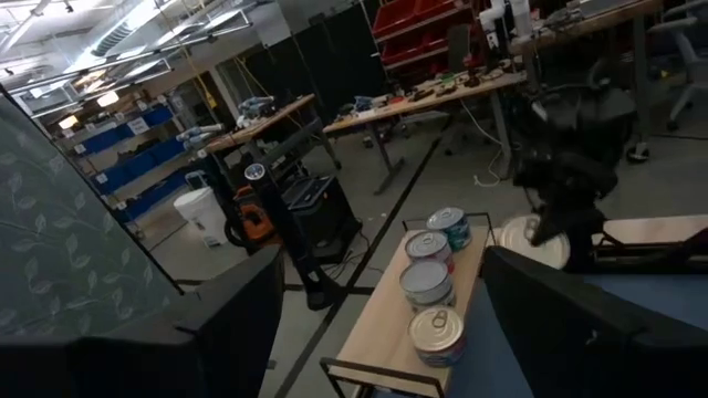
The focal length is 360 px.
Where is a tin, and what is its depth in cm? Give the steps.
Position in the image: (426, 247)
Edge pixels: (408, 241), (451, 254)
Size in the image = √((451 - 408)² + (254 - 241)²) = 45 px
Physical size ≈ 8.9 cm
Distance from the camera = focal length · physical size / size in the image = 360 · 8.9 / 45 = 71.2 cm
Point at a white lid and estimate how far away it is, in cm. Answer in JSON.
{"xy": [193, 197], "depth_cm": 360.2}
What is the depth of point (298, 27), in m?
5.167
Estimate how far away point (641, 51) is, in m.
2.064
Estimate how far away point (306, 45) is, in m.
4.956
